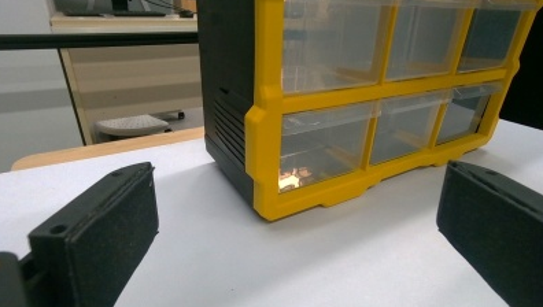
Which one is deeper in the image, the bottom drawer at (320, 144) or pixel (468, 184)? The bottom drawer at (320, 144) sits farther back.
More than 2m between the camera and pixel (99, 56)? no
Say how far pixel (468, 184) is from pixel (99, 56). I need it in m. That's roughly 1.408m.
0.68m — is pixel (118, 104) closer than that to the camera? no
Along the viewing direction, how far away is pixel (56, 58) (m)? About 1.114m.
